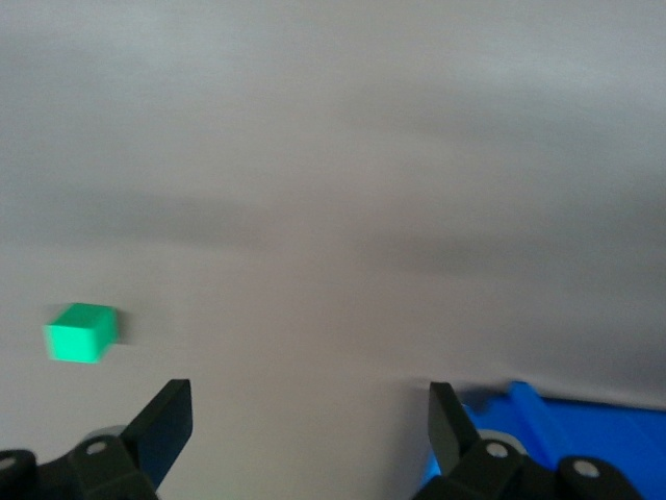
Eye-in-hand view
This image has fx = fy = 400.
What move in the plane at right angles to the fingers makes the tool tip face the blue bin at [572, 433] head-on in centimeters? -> Right: 21.4cm / down: 10.8cm.
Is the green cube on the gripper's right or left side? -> Left.
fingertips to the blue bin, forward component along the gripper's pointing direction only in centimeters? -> 17.2cm.
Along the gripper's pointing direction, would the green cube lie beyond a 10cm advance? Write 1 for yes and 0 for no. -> 1
